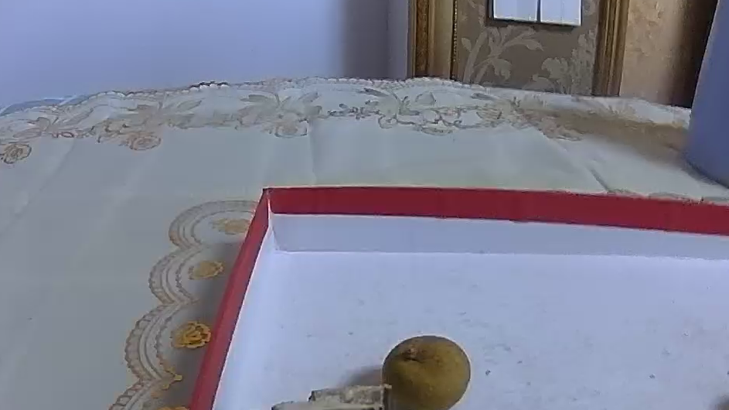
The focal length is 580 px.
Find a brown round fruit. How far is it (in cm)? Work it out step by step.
Pixel: (427, 368)
Edges: (407, 339), (448, 408)
Apparent size = sqrt((448 - 407)**2 + (408 - 339)**2) = 80 px
Actual size ~ 2.7 cm
Distance from the camera = focal length * actual size / apparent size = 580 * 2.7 / 80 = 19.6 cm
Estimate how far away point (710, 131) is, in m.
0.394
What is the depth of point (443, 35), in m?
0.779
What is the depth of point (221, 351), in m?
0.185
